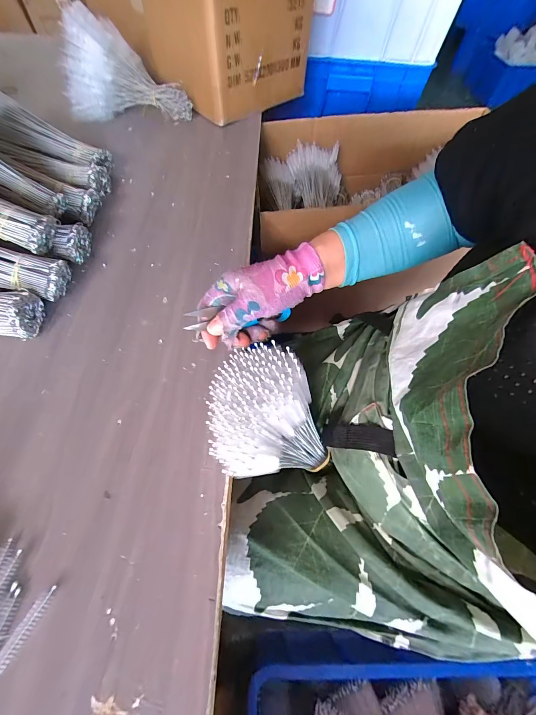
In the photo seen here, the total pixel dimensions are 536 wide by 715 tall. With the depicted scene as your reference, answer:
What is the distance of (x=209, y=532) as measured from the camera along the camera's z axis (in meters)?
0.27

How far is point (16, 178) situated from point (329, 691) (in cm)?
94.9

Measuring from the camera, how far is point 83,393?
1.029 ft

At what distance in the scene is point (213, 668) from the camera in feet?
0.75

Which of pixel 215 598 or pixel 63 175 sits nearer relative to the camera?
pixel 215 598

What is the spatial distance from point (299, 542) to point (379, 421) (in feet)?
0.51

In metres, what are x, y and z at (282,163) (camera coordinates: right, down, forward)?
(0.032, -0.459, 0.688)

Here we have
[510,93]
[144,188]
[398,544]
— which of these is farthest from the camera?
[510,93]

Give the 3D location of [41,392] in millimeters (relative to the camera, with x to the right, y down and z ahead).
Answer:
(-235, 34, 310)

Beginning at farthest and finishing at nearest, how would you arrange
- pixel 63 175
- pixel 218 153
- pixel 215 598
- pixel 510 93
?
1. pixel 510 93
2. pixel 218 153
3. pixel 63 175
4. pixel 215 598

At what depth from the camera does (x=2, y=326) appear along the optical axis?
1.015 ft

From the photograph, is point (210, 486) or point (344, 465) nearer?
point (210, 486)

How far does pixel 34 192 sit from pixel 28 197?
0.01m

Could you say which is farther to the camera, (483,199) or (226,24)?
(226,24)

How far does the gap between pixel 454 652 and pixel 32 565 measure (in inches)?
15.41

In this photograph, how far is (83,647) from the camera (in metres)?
0.23

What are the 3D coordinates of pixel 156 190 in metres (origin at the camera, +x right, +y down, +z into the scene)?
(-0.184, -0.276, 0.478)

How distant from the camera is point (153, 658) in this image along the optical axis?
0.746 feet

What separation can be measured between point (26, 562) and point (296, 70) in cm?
89.7

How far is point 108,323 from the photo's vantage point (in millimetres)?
354

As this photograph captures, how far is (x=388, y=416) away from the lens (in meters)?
0.31

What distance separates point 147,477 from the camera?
0.28m

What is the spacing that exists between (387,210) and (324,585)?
38.1cm
